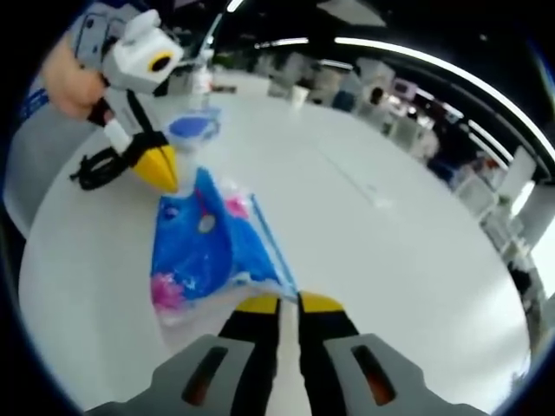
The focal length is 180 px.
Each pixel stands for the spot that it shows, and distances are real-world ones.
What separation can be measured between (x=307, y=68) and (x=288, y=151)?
16.640ft

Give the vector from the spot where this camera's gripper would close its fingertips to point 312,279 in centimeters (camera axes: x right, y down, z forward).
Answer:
(1.2, 0.4, 2.5)

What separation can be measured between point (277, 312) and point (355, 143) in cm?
53.1

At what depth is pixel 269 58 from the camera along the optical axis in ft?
11.38

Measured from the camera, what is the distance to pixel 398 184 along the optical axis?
0.36 m

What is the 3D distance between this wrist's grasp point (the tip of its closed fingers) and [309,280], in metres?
0.03

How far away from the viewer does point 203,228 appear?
0.14 metres

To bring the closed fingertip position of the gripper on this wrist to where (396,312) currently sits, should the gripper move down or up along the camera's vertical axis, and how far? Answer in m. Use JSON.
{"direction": "down", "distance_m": 0.045}

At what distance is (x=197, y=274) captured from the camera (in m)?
0.12

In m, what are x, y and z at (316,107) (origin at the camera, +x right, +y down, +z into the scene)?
(0.165, -0.551, 0.845)

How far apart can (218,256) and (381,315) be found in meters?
0.15

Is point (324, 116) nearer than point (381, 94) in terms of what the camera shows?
Yes

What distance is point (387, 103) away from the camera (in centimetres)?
266.8

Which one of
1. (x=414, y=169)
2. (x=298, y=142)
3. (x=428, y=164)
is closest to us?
(x=298, y=142)

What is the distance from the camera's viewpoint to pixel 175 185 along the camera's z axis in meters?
0.15

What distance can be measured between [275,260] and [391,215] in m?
0.21

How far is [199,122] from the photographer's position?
12.65 inches

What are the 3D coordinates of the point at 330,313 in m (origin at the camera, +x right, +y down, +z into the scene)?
(0.022, 0.050, 0.080)

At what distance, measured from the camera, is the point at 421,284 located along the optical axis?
17.0cm

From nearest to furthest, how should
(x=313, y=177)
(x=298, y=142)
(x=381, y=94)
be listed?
(x=313, y=177), (x=298, y=142), (x=381, y=94)

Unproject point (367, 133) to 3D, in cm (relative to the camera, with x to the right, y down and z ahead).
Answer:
(34.2, -32.7, 66.8)

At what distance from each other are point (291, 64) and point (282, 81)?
554 millimetres

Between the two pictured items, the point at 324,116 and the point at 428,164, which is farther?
the point at 428,164

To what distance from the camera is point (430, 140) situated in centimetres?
168.6

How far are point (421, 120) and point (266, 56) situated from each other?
387.2 centimetres

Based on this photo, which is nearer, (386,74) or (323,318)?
(323,318)

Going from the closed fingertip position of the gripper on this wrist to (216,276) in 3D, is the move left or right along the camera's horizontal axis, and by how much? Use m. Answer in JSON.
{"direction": "left", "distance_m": 0.060}
